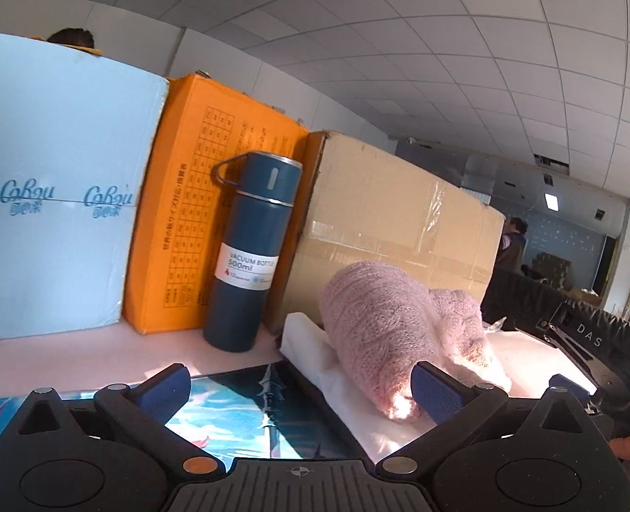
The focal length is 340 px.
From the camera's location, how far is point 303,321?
0.32 m

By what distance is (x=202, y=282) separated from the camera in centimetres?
38.0

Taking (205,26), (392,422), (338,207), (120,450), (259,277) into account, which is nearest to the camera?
(120,450)

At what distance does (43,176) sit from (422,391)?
31.6 centimetres

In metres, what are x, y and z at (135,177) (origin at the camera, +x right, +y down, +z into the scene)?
(-0.178, -0.081, 0.301)

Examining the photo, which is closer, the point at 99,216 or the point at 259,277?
the point at 99,216

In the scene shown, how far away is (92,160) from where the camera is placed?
0.25m

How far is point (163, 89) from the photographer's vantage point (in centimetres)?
29.1

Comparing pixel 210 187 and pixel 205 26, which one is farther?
pixel 205 26

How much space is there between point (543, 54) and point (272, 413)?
2930 mm

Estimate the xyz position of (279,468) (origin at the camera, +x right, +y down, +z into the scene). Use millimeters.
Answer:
(-7, 41, 57)

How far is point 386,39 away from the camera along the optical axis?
8.756 feet

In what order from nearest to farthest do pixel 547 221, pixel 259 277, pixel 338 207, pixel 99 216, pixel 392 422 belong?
pixel 392 422 < pixel 99 216 < pixel 259 277 < pixel 338 207 < pixel 547 221

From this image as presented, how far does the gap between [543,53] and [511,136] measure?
208.9 cm

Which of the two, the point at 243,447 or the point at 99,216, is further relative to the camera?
the point at 99,216

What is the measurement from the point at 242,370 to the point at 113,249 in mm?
182

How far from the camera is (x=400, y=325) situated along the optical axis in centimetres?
21.8

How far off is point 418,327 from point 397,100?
180.93 inches

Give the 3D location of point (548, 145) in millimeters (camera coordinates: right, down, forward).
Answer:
(2919, -1441, 3364)

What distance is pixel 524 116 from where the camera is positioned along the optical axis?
300.5cm

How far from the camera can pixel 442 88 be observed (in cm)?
328.4

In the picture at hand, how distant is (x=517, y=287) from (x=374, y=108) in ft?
13.10

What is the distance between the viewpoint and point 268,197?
334 mm
